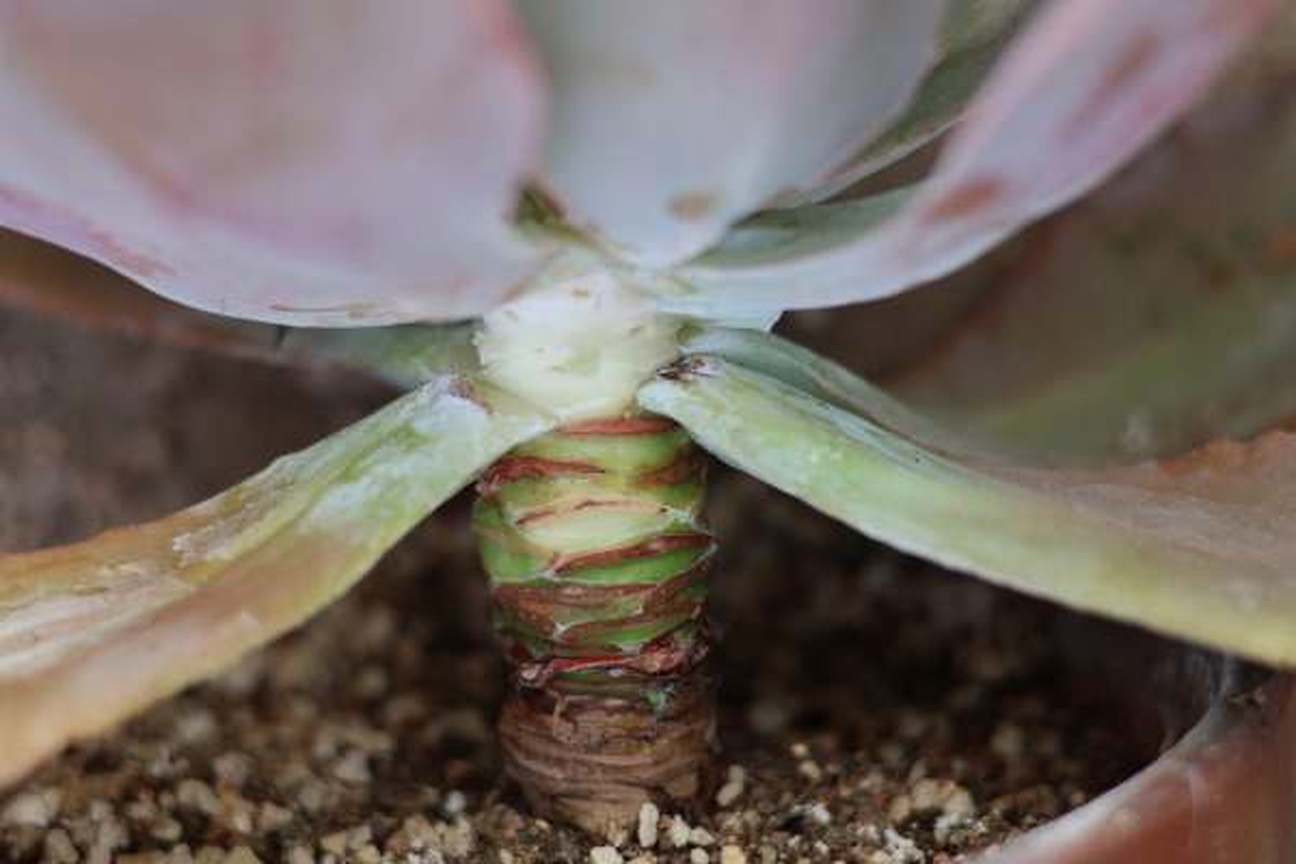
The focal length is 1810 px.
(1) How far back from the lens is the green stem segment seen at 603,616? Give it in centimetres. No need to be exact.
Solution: The camera is 14 centimetres from the green stem segment seen at 603,616.
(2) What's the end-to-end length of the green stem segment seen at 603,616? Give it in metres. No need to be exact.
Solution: Looks like 0.03 metres.
